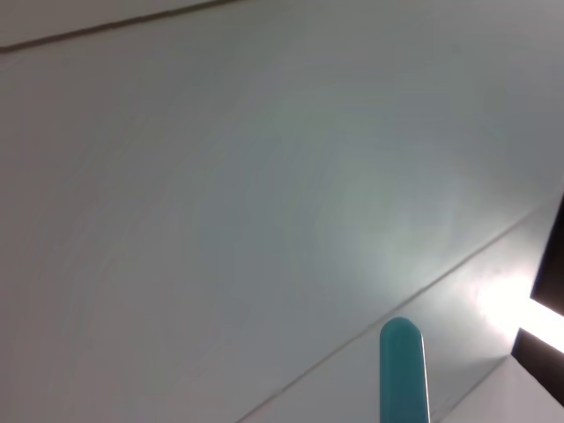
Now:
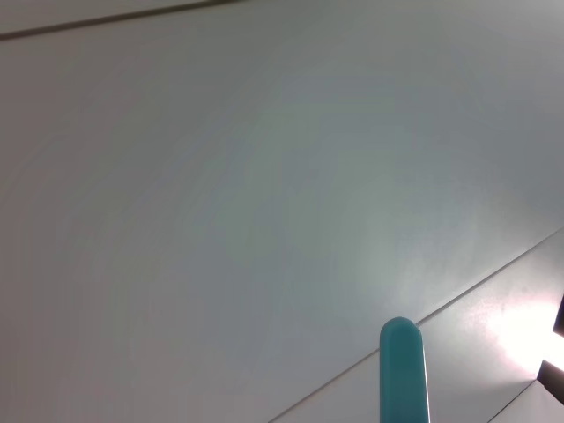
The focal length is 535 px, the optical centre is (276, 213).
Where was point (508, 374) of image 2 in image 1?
[484, 349]
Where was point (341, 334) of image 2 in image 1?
[326, 316]
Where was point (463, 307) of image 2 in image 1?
[444, 288]
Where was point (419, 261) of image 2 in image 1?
[404, 244]
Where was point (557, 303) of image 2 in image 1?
[534, 281]
